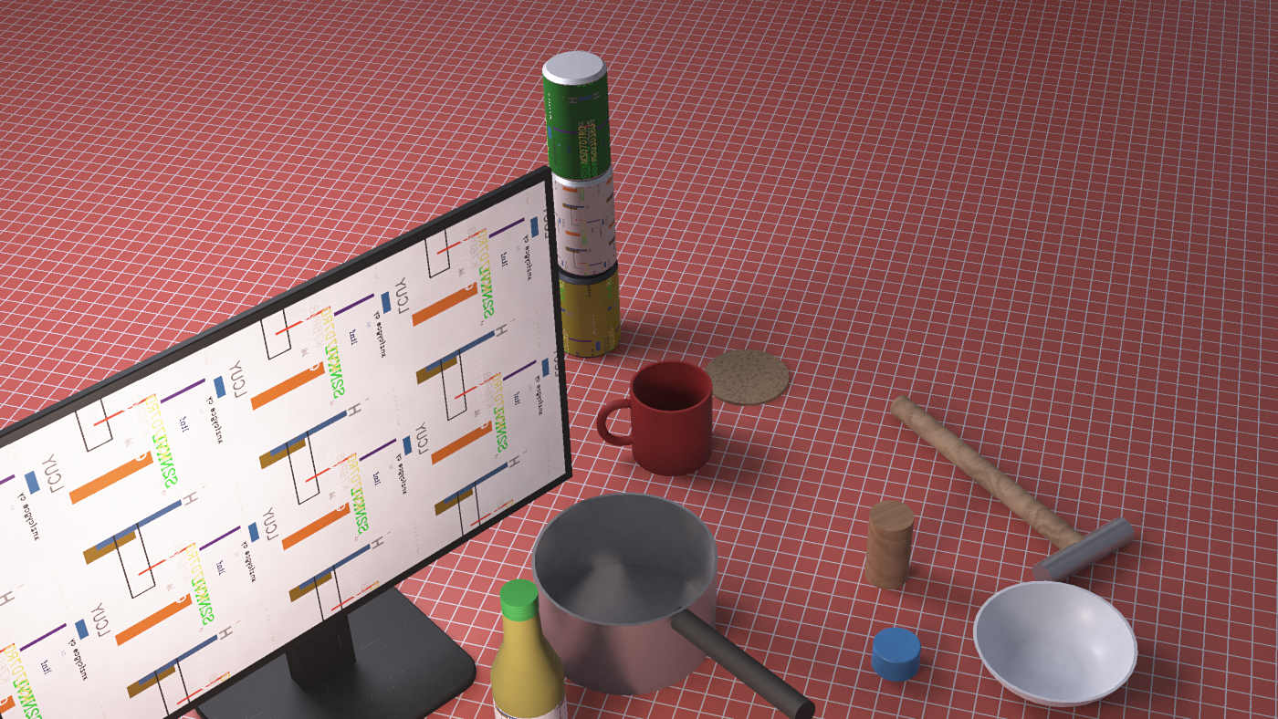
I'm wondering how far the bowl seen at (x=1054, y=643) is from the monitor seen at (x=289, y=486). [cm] 71 cm
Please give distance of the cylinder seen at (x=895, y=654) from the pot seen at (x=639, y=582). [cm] 26 cm
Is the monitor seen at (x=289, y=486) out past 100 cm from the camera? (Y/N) Y
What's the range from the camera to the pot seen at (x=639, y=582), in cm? 166 cm
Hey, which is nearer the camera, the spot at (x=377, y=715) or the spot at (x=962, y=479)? the spot at (x=377, y=715)
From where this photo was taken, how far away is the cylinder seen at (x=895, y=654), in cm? 155 cm
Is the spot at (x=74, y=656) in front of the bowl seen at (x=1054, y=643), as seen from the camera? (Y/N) Y
